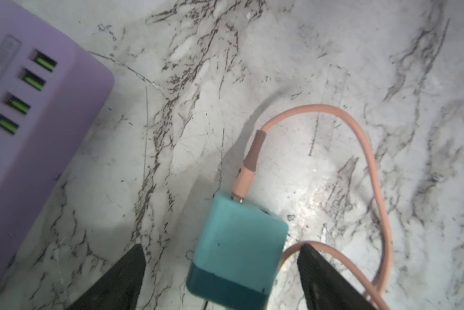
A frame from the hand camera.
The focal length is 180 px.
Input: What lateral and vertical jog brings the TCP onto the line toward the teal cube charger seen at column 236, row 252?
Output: Right: 0.3 inches, then up: 0.4 inches.
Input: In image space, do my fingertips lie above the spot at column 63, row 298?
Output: Yes.
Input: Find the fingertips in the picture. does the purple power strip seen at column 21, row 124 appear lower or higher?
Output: Higher.
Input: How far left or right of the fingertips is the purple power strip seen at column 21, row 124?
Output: Left: 3.3 inches.
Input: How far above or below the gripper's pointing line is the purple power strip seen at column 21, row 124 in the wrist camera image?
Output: Up: 2.4 inches.
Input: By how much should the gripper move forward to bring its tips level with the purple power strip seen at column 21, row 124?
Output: About 0.5 inches.
